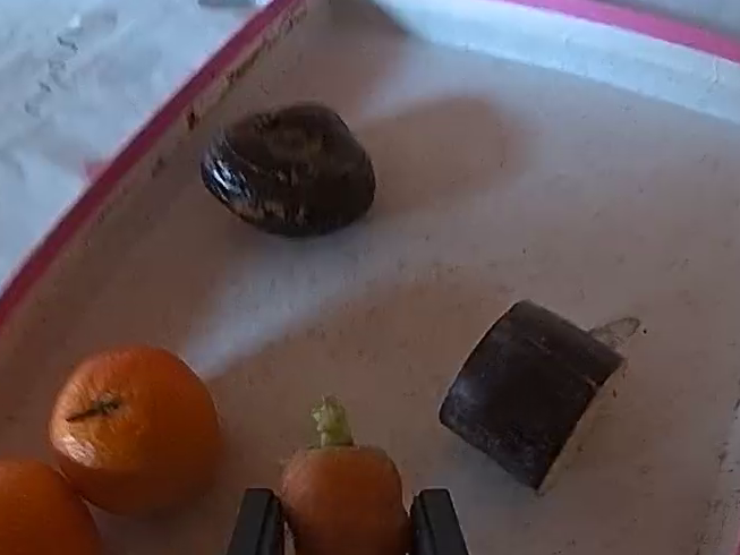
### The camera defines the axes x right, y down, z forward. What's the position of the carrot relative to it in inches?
(0.1, 1.5, 4.3)

